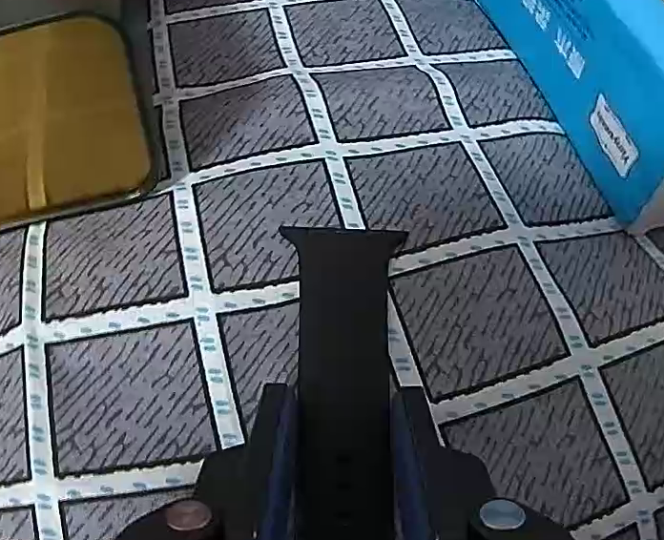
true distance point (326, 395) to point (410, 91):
4.1 inches
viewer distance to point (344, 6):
8.0 inches
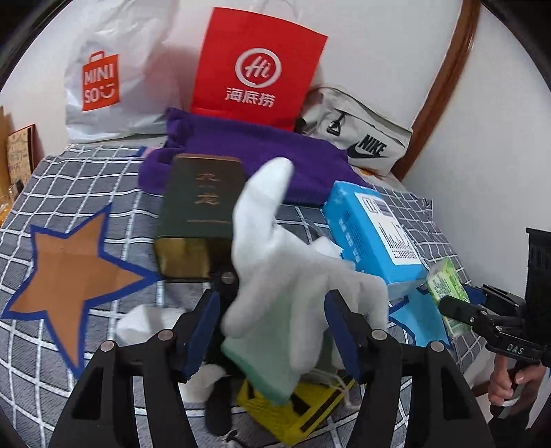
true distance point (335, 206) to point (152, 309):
9.6 inches
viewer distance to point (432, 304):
9.7 inches
